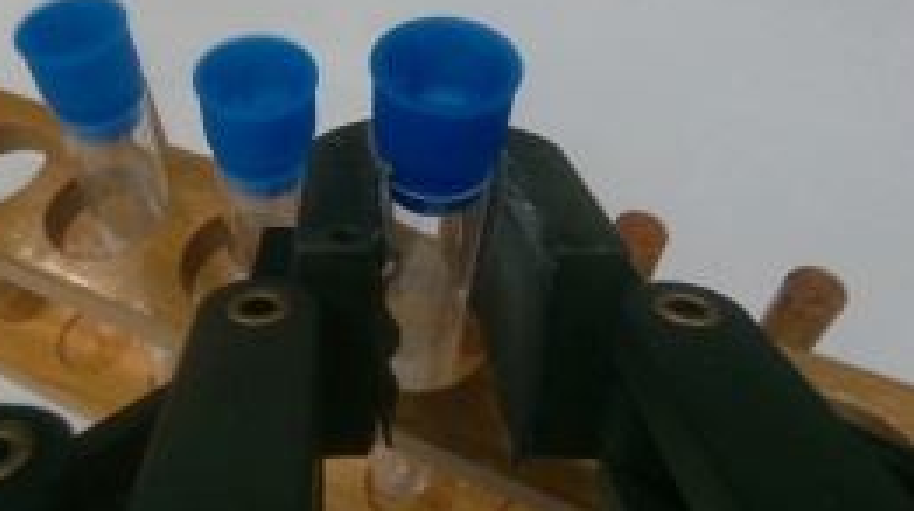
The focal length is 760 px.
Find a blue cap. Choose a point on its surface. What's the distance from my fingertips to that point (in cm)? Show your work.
Where the fingertips would meet: at (412, 193), depth ≈ 11.2 cm
Blue cap: at (442, 61), depth ≈ 7.5 cm
Ahead = object depth − fingertip depth = 7.5 − 11.2 = -3.7 cm
Right of the fingertips ≈ 0.0 cm
Down from the fingertips ≈ -1.5 cm
Distance = √(ahead² + right² + down²) = √((-3.7)² + 0.0² + (-1.5)²) = 4.0 cm
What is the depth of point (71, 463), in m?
0.057
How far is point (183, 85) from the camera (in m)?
0.286
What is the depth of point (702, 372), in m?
0.060
